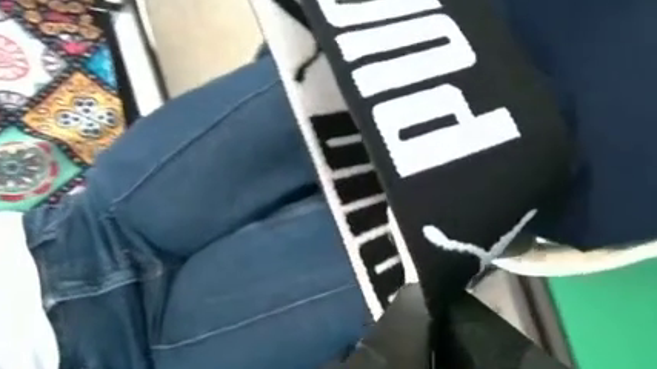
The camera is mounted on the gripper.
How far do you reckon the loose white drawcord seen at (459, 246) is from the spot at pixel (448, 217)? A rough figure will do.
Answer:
7mm
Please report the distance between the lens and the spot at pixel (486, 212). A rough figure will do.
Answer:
108mm
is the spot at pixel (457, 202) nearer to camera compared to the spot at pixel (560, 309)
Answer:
yes
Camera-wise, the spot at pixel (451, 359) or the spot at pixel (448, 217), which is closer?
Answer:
the spot at pixel (451, 359)
